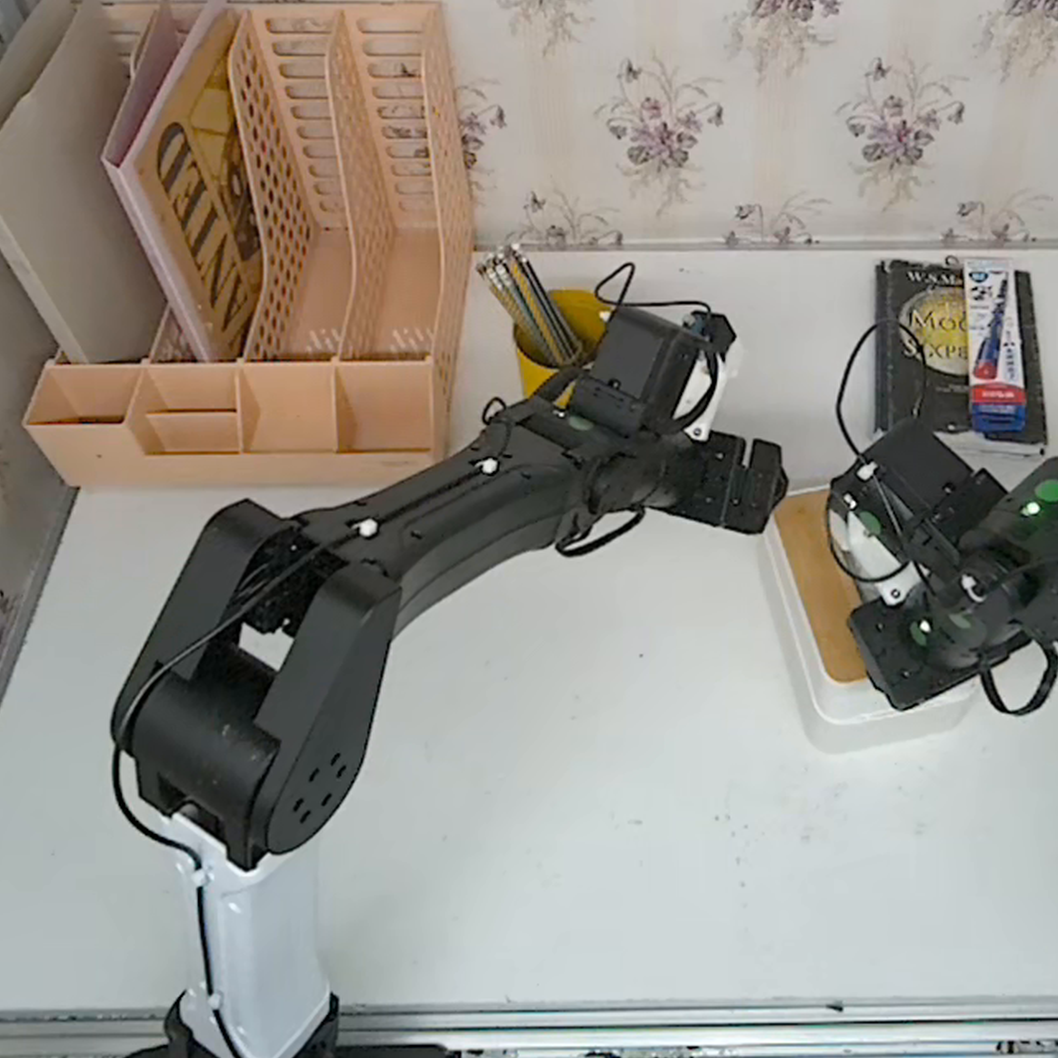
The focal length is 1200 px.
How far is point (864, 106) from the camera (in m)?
1.16
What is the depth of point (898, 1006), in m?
0.80
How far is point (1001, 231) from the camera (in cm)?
126.2
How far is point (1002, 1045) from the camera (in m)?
0.78
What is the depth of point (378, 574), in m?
0.52
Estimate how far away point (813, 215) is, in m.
1.25
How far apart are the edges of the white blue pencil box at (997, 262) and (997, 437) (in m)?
0.19
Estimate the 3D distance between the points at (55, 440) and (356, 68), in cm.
40.8
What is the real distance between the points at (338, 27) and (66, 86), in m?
0.22
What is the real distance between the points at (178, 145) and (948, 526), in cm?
65.9
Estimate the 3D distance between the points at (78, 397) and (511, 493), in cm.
59.3
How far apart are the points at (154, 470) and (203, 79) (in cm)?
32.9
